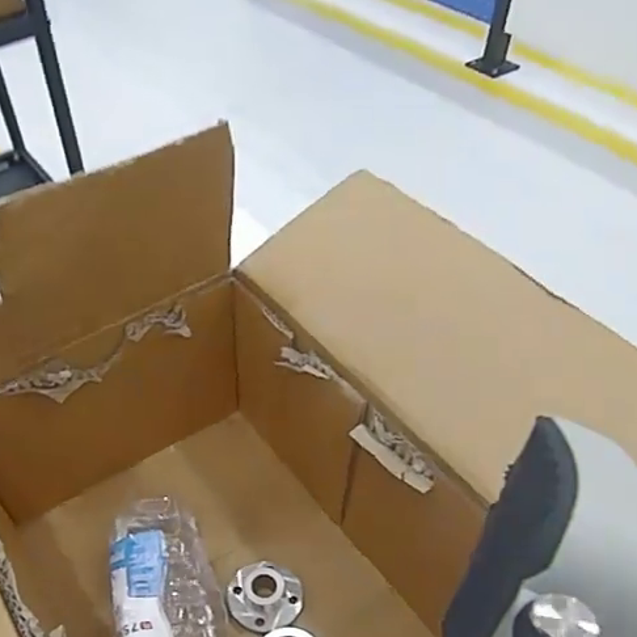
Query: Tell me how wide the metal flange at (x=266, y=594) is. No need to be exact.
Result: 55 mm
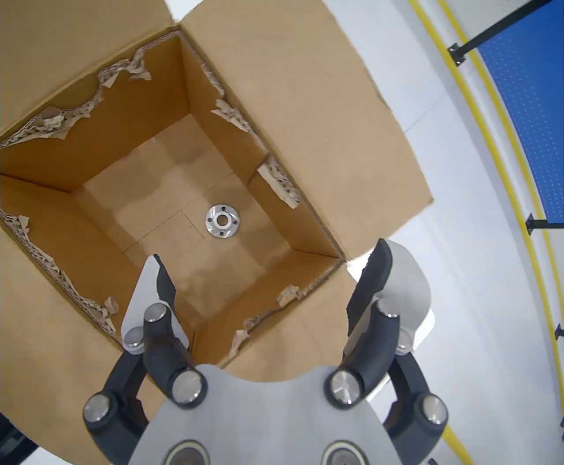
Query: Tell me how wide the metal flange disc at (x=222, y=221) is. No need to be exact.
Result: 56 mm
